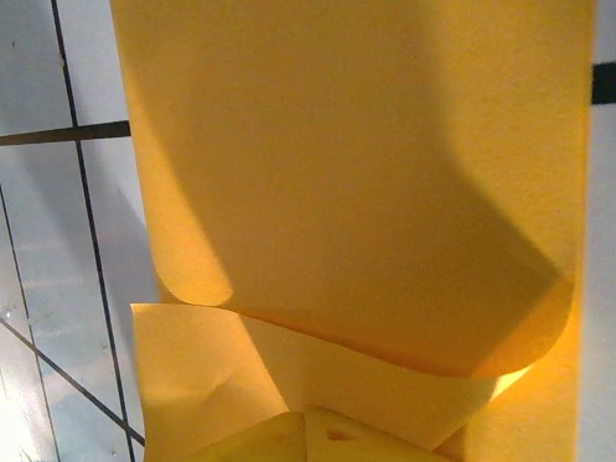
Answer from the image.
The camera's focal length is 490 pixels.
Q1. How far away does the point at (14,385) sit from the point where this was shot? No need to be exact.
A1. 29 cm.

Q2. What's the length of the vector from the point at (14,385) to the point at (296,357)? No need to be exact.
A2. 28 cm.

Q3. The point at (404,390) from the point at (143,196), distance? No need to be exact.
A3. 8 cm.

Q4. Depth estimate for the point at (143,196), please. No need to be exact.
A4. 12 cm.

